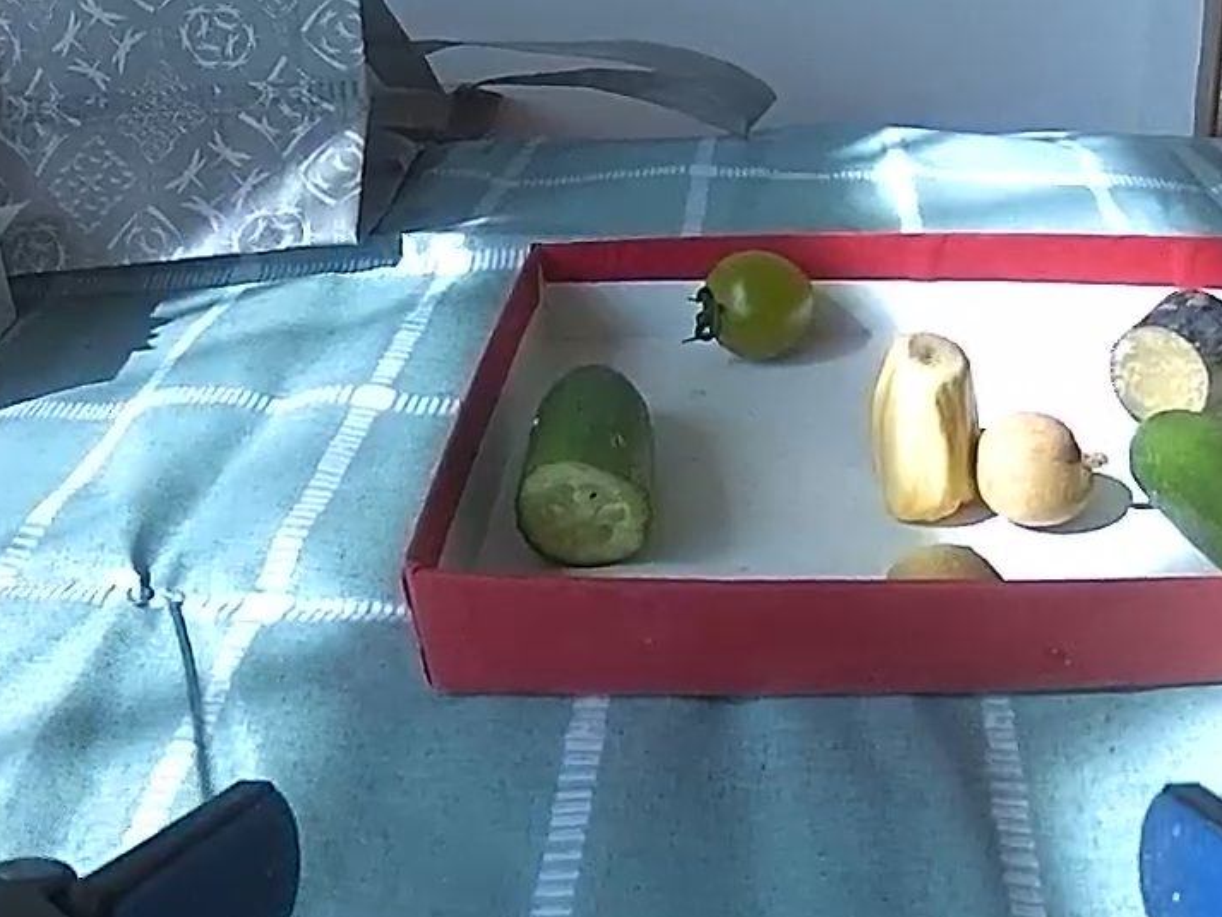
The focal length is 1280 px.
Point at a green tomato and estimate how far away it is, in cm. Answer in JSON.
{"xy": [756, 302], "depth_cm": 39.2}
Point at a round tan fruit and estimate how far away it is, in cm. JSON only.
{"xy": [1032, 465], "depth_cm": 31.3}
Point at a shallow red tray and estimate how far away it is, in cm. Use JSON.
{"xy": [489, 626], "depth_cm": 26.7}
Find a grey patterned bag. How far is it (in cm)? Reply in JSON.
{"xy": [146, 108], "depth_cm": 47.4}
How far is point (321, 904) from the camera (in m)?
0.23
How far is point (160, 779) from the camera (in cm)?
25.5
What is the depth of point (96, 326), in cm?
45.8
